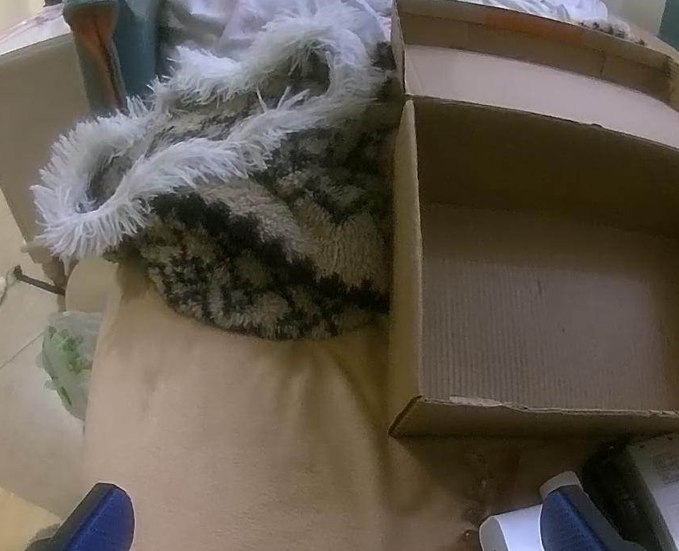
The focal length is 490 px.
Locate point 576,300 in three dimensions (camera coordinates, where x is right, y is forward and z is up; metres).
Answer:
(0.177, 0.340, -0.015)

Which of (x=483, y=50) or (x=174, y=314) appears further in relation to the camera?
(x=483, y=50)

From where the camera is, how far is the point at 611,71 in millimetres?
409

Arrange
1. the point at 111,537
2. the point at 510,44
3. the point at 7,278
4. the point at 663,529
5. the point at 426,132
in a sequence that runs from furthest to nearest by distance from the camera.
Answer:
the point at 7,278, the point at 510,44, the point at 426,132, the point at 663,529, the point at 111,537

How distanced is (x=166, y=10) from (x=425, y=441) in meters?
0.563

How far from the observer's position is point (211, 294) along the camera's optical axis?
34.4 centimetres

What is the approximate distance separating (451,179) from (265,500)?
24.8 centimetres

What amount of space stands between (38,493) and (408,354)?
79.2 cm

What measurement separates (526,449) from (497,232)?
165mm

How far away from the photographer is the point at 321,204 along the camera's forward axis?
12.77 inches

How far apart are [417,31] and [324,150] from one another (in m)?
0.174

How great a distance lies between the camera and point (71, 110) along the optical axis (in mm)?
722

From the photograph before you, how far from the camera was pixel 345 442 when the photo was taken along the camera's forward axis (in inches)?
11.04

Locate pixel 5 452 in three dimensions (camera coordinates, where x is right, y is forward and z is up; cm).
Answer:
(-63.5, 73.3, -31.1)

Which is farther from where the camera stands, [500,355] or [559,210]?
[559,210]

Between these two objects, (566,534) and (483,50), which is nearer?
(566,534)

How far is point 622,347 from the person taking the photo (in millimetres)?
322

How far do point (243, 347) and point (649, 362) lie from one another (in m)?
0.301

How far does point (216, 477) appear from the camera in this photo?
26.3 centimetres

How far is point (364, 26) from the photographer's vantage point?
0.358m

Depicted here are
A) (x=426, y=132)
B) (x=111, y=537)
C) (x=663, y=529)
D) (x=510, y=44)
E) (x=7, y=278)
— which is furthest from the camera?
(x=7, y=278)

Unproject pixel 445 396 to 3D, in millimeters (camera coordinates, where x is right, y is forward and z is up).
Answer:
(68, 303, -76)

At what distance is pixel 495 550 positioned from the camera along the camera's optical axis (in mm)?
210
